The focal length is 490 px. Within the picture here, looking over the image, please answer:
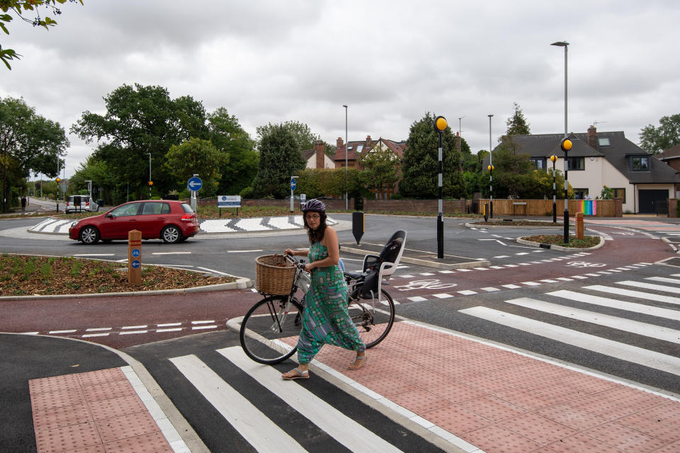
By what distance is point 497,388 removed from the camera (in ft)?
14.4

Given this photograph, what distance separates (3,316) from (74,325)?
1482mm

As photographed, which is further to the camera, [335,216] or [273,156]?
[273,156]

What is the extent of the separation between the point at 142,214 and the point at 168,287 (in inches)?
384

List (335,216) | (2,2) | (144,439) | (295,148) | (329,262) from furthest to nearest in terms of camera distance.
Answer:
(295,148) > (335,216) > (2,2) > (329,262) > (144,439)

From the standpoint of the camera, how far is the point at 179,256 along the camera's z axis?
14750 millimetres

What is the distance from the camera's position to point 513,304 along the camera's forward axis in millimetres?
8320

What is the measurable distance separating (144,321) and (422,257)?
860 centimetres

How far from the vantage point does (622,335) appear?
641 cm

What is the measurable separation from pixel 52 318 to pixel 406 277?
23.3 feet

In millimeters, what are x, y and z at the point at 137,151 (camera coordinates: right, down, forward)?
(-23438, -8743, 56875)

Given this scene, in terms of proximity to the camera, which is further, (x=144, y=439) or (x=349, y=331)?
(x=349, y=331)

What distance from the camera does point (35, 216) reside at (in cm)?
4072

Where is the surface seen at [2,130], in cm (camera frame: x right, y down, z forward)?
(-4178, -1188, 6075)

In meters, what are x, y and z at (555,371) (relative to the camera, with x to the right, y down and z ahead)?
(2.14, 1.45, 4.88)

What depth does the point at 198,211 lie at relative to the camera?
31578 millimetres

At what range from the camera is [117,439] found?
3416 millimetres

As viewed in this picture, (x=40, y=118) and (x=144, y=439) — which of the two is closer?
(x=144, y=439)

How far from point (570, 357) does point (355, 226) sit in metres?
11.6

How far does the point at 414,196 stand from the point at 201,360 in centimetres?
4849

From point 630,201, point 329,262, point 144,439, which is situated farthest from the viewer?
point 630,201

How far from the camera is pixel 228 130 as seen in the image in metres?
67.6

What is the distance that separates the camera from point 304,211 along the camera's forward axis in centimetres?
477
